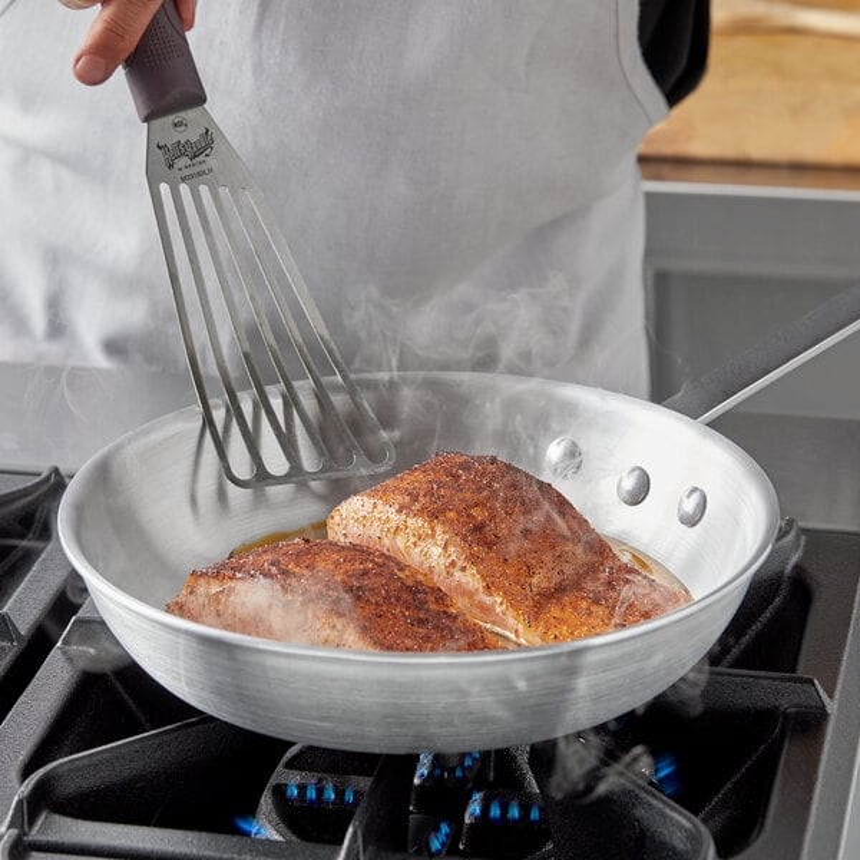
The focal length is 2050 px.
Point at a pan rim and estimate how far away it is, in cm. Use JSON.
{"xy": [402, 658], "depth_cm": 64.7}
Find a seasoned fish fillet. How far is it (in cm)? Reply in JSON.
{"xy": [502, 548], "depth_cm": 77.0}
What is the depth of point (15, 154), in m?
1.128
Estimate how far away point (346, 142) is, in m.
1.058
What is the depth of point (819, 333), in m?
0.883
